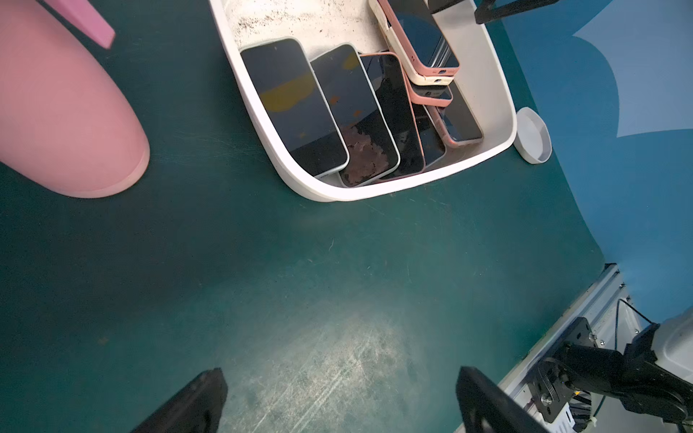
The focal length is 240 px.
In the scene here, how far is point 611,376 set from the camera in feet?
1.062

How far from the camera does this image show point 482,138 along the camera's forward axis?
1.144ft

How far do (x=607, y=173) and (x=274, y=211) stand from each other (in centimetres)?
66.0

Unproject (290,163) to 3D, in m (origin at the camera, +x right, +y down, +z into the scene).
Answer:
(-0.040, -0.048, 0.185)

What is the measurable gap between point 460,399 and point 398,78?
320 millimetres

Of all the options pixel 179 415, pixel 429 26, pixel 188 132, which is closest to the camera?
pixel 179 415

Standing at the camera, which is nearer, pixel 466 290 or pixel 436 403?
pixel 436 403

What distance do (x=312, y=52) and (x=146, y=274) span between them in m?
0.293

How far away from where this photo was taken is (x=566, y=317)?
42.5 cm

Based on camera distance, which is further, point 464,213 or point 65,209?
point 464,213

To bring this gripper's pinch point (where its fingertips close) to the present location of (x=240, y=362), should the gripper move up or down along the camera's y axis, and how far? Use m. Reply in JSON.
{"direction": "down", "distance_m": 0.058}

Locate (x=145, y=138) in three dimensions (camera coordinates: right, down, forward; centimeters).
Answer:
(-16.7, -7.3, 20.5)

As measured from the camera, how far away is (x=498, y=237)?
1.277ft

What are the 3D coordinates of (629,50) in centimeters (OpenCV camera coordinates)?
(50.9, -30.1, 43.1)

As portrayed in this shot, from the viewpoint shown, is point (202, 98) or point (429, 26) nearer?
point (202, 98)

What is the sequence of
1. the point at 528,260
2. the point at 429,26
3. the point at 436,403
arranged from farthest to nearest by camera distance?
the point at 528,260 → the point at 429,26 → the point at 436,403

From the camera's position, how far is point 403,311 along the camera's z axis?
0.951 feet

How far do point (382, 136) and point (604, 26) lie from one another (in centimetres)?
52.6

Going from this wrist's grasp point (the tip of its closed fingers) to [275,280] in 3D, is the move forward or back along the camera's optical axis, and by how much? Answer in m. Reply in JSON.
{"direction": "forward", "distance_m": 0.143}

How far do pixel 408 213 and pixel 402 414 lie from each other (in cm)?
21.8

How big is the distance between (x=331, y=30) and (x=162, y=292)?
348 millimetres

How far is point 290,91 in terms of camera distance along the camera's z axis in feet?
0.838

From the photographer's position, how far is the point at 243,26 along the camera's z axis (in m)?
0.268

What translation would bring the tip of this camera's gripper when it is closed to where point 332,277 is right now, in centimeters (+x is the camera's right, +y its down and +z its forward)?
(-1.1, -0.3, 16.7)

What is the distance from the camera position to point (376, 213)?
0.993ft

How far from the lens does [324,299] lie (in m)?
0.254

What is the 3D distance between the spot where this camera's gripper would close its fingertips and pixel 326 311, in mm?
161
